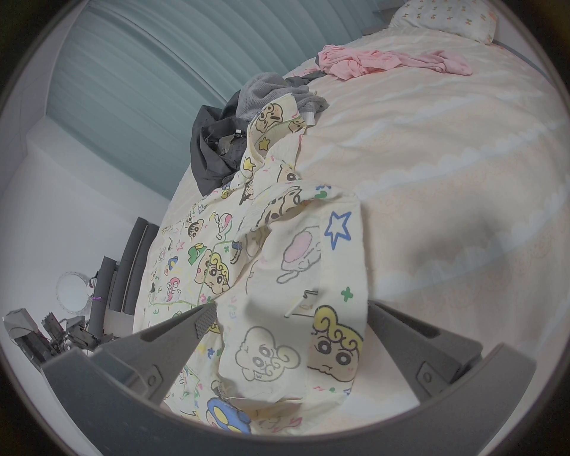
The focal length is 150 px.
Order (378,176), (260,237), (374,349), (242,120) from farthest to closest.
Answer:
(242,120) > (260,237) > (378,176) > (374,349)

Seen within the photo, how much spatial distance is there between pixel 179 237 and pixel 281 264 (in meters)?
0.349

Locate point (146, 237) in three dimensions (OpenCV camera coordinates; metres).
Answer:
(-1.802, 0.119, 1.588)

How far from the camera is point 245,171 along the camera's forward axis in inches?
8.29

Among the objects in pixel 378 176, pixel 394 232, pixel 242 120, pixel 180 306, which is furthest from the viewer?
pixel 242 120

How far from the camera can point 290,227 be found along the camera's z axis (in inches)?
5.05

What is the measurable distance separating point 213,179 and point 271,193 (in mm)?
210

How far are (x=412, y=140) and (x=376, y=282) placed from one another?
136 millimetres

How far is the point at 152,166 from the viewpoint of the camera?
58.94 inches

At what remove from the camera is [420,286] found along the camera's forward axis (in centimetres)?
6.9

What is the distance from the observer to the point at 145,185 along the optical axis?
168.2cm

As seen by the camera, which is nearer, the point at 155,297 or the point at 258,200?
the point at 258,200

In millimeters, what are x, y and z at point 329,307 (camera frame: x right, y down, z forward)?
(27, 46, 83)

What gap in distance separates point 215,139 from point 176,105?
4.944 ft

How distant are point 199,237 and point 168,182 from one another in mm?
2186

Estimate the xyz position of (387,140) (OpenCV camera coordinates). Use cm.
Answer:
(10.4, -8.9, 12.4)

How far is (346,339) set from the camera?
0.070m

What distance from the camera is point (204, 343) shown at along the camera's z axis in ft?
0.456

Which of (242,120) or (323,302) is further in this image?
(242,120)

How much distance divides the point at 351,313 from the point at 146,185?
8.745ft

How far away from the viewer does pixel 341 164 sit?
13.7 cm

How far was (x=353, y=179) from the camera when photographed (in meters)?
0.122

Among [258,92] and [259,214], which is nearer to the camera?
[259,214]
